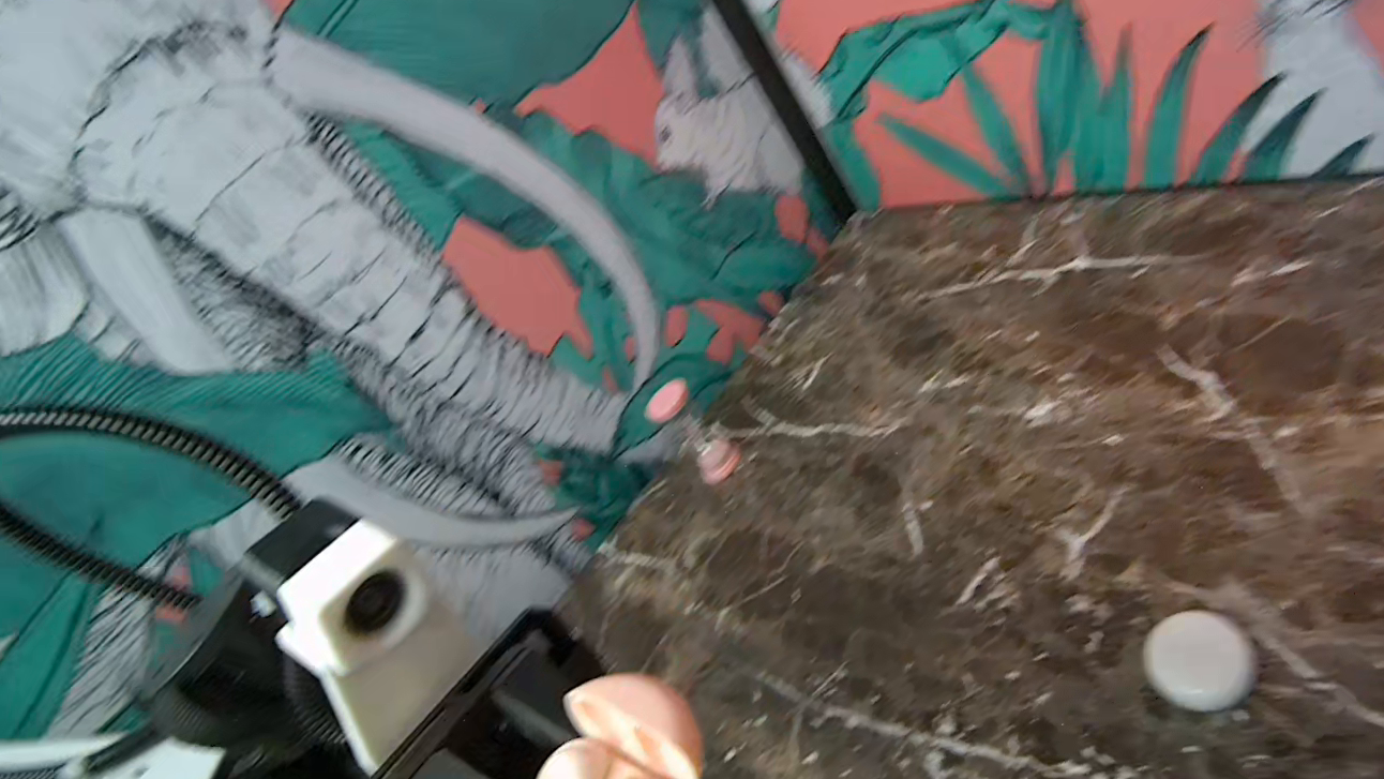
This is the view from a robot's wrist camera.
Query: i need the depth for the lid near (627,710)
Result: 20.0 cm.
